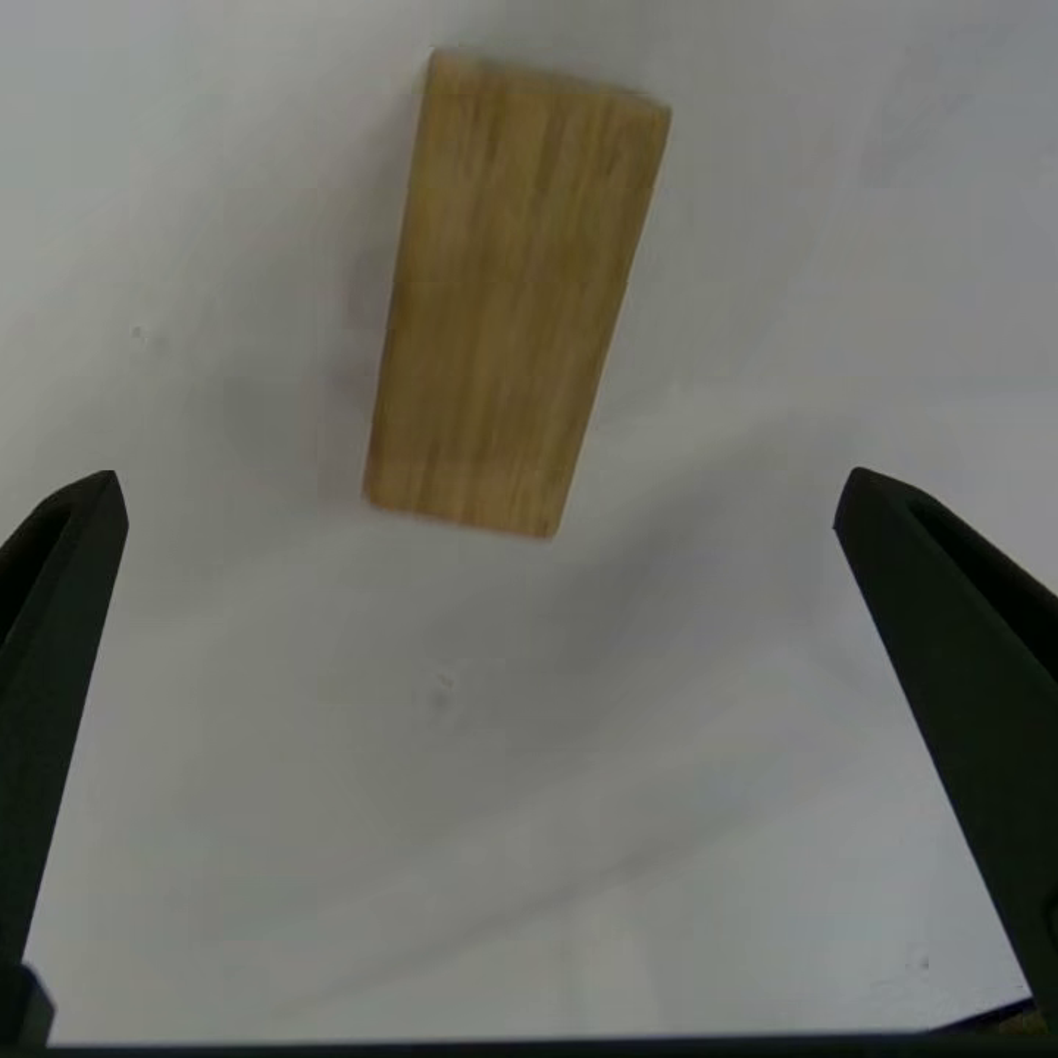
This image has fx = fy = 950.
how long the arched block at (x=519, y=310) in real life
About 6.0 cm
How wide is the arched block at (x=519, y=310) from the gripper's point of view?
About 2.9 cm
